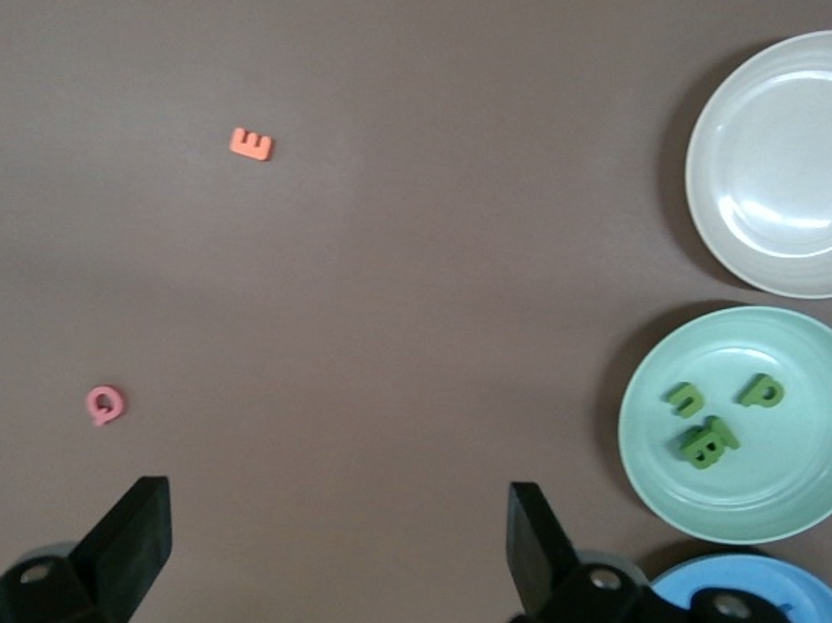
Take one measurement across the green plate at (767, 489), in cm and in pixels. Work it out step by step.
Physical size: about 19.5 cm
Opposite edges: (732, 308), (732, 542)
Size in pixels = 542 - 308 = 234 px
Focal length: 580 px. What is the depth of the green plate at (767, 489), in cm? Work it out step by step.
Distance = focal length * physical size / size in pixels = 580 * 19.5 / 234 = 48.3 cm
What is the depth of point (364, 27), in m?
0.466
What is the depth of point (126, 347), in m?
0.518
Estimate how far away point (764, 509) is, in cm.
47.5
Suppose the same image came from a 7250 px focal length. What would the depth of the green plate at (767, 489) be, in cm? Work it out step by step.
Distance = focal length * physical size / size in pixels = 7250 * 19.5 / 234 = 604.2 cm
